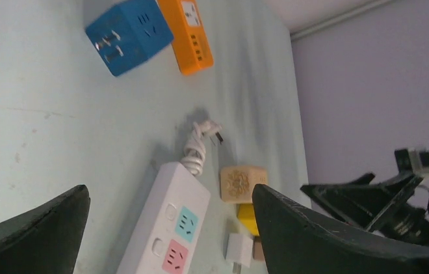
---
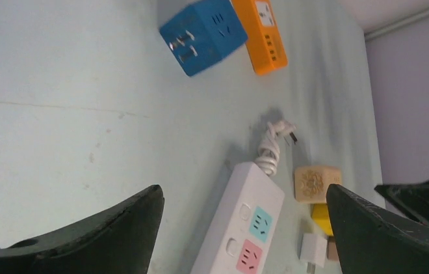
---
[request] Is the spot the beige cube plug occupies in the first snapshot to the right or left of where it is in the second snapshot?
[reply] Left
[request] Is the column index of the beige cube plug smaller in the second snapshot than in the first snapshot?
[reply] No
